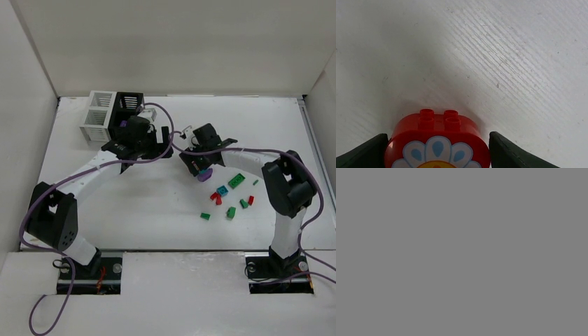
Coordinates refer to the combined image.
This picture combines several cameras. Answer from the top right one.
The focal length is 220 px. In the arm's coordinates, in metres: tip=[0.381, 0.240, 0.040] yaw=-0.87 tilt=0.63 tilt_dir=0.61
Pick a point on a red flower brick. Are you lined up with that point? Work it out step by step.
Red flower brick: at (436, 149)
Going straight down, the gripper lands at: (438, 137)
Error right in the picture ≈ -0.002 m
Error up in the picture ≈ 0.001 m
Picture right, in the arm's axes = (cos(yaw), sin(yaw)) = (cos(-0.87), sin(-0.87)) = (0.645, -0.764)
Picture up, in the arm's axes = (-sin(yaw), cos(yaw)) = (0.764, 0.645)
Move = error right * picture right + error up * picture up = -0.002 * (0.645, -0.764) + 0.001 * (0.764, 0.645) = (-0.001, 0.002) m
Target = tip + move = (0.381, 0.240) + (-0.001, 0.002) = (0.380, 0.242) m
Length of the move = sqrt((-0.001)^2 + 0.002^2) = 0.002 m
Lined up (within 0.02 m)? 0.002 < 0.02, so yes
